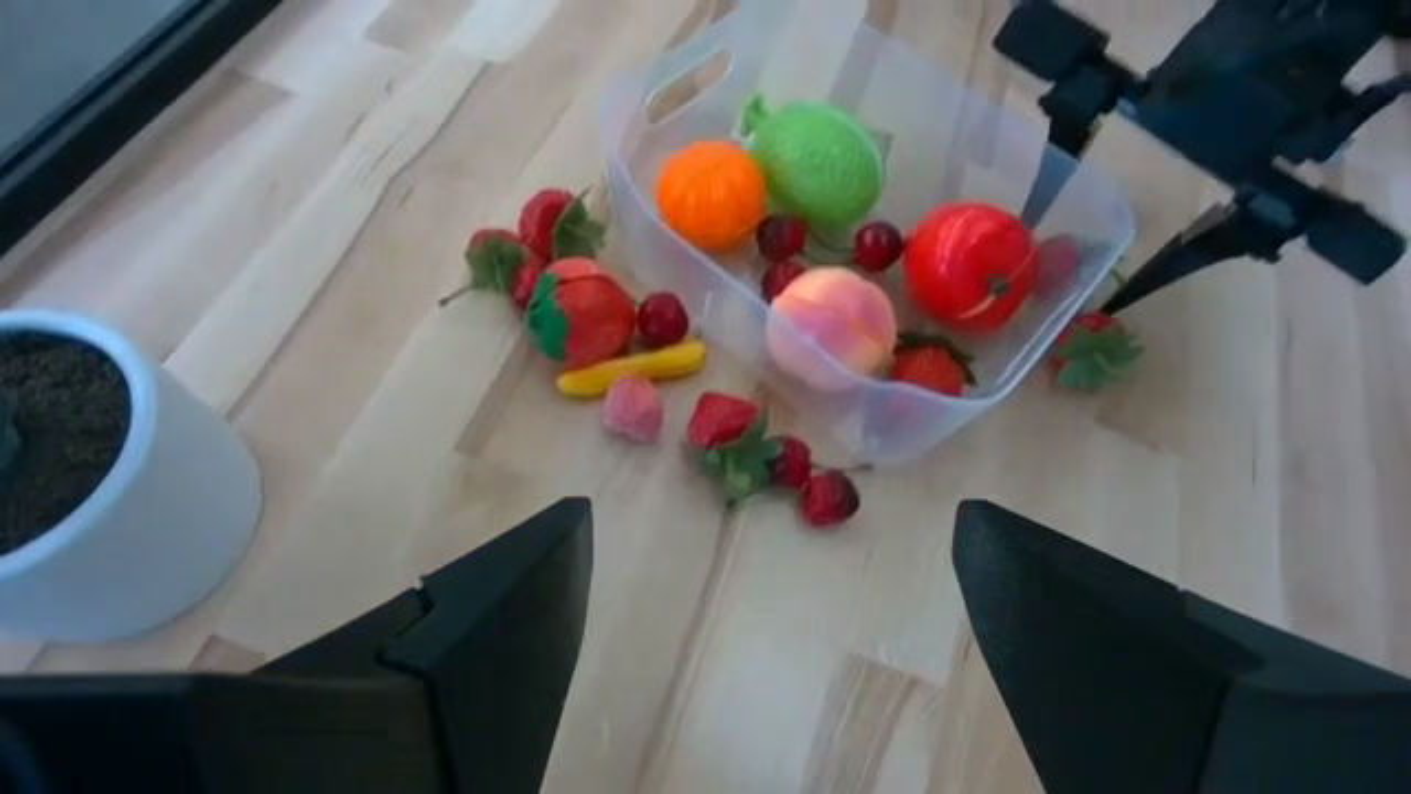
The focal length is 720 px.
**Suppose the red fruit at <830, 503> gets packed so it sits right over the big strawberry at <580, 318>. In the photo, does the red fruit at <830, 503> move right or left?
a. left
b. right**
a

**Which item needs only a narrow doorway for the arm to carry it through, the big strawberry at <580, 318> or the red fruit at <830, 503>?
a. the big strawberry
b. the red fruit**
b

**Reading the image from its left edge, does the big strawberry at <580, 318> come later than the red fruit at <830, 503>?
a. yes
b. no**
b

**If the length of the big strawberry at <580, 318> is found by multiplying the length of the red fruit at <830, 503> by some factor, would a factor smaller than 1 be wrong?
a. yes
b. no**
a

